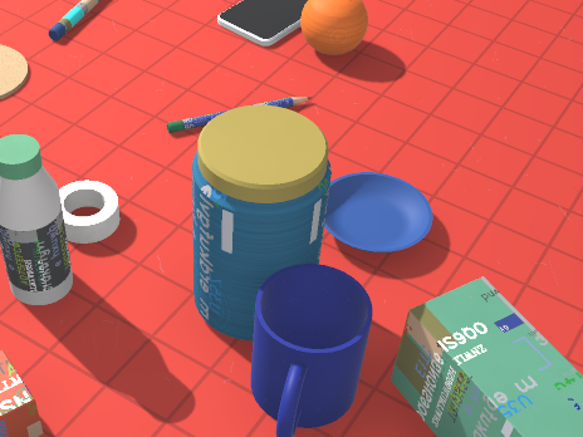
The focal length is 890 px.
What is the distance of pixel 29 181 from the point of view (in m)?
0.565

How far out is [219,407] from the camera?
580 mm

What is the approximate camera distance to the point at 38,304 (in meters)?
0.631

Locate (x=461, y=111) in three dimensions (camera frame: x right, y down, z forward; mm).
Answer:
(157, -99, 836)

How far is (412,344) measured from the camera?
1.851ft

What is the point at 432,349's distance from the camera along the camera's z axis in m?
0.545

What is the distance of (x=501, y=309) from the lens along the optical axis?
55.9 centimetres

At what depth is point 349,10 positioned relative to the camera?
84.7 centimetres

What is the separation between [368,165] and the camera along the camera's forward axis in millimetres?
771

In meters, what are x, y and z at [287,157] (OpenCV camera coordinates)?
(-0.003, -0.037, 0.542)

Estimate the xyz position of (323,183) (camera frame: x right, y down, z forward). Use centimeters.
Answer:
(2.0, -2.1, 55.3)

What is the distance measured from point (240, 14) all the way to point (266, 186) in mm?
438

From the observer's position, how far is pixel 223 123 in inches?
22.09
